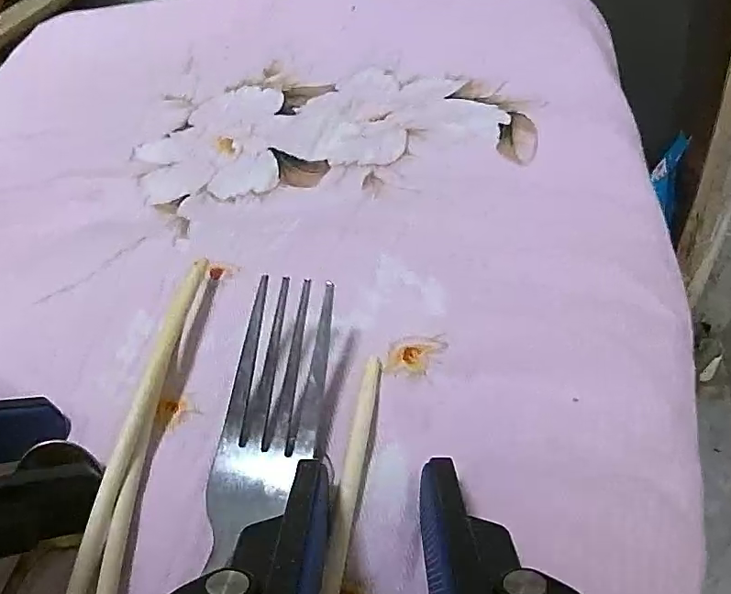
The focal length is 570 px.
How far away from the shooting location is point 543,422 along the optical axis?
131 mm

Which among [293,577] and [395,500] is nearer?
[293,577]

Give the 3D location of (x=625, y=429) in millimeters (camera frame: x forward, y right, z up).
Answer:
(128, 65, -32)

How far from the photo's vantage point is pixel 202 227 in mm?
200

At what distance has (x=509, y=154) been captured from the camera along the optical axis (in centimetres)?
21.3

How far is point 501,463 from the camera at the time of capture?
125mm

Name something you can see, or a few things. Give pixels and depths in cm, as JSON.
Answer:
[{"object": "fork", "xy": [271, 412], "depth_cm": 13.9}]

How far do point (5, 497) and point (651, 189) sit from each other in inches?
9.31

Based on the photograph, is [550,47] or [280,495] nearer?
[280,495]

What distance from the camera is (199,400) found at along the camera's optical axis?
14.7 centimetres

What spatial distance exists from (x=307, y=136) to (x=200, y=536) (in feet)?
0.573

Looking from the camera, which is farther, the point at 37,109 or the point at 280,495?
the point at 37,109

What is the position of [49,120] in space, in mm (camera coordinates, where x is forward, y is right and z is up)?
(301, -196, 113)

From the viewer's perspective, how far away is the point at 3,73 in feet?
1.252

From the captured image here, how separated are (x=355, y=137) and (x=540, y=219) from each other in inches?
3.50

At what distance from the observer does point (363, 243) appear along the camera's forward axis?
182mm

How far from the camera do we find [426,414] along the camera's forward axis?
135 millimetres
